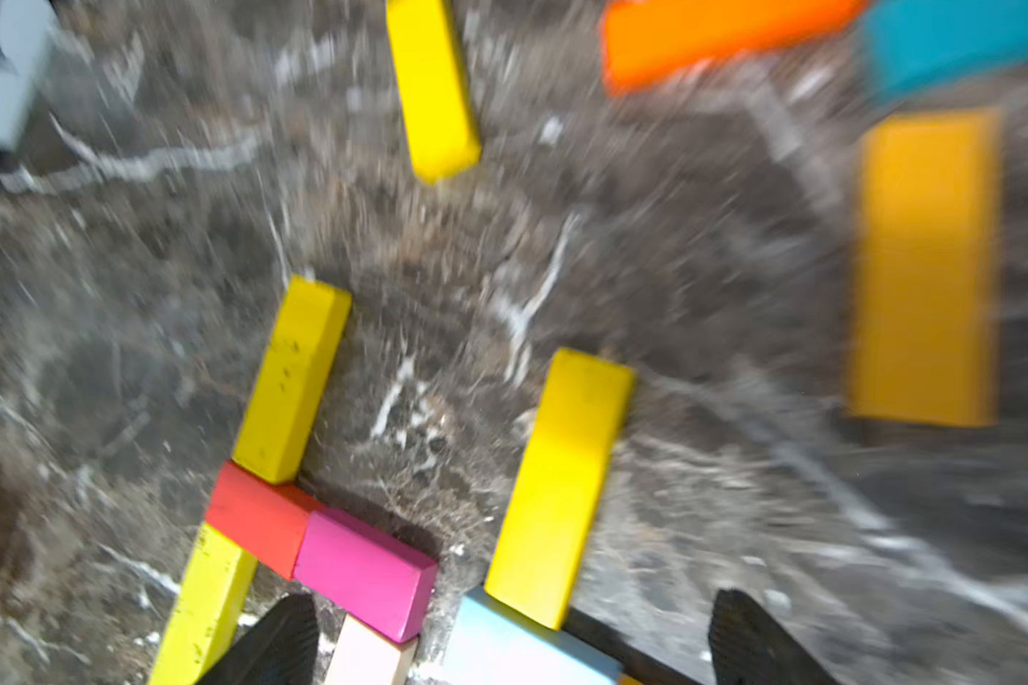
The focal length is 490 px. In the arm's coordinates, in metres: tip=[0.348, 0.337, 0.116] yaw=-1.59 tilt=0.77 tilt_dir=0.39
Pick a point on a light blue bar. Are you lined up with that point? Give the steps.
Light blue bar: at (524, 657)
Going straight down, the gripper lands at: (603, 541)
Offset right in the picture ≈ -0.027 m
Offset up in the picture ≈ -0.037 m
Picture right, in the arm's axes = (cos(yaw), sin(yaw)) = (cos(-1.59), sin(-1.59)) = (-0.019, -1.000)
Picture up, in the arm's axes = (-sin(yaw), cos(yaw)) = (1.000, -0.019)
Move = offset right · picture right + offset up · picture up = -0.027 · (-0.019, -1.000) + (-0.037) · (1.000, -0.019) = (-0.036, 0.028) m
Target = tip + move = (0.348, 0.337) + (-0.036, 0.028) = (0.312, 0.365) m
Distance to move = √((-0.036)² + 0.028²) = 0.046 m
Lined up (within 0.02 m)? 0.046 ≥ 0.02, so no
